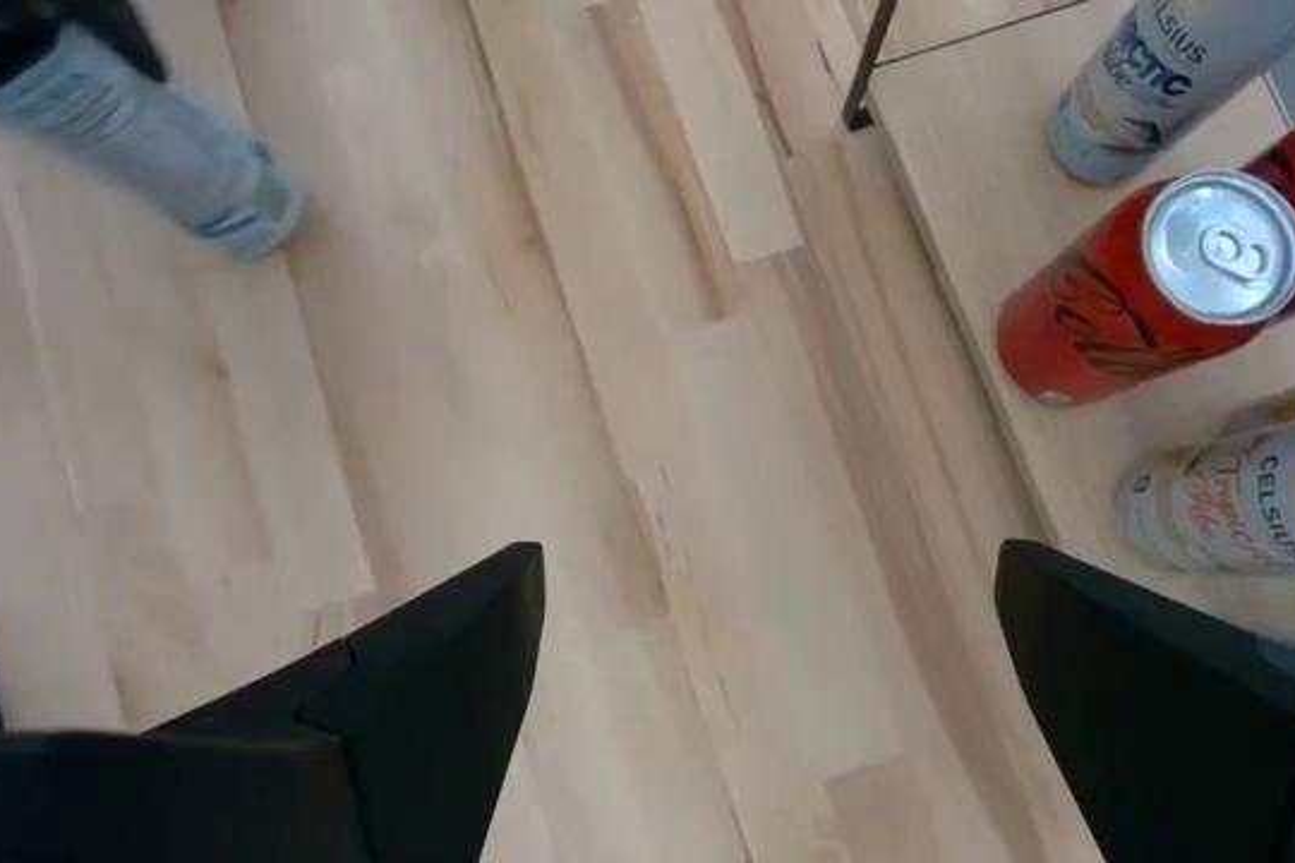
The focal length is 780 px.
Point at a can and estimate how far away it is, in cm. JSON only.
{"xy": [173, 145], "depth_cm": 32.7}
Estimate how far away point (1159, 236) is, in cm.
25.6
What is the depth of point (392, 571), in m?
0.399
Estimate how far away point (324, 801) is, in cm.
5.6
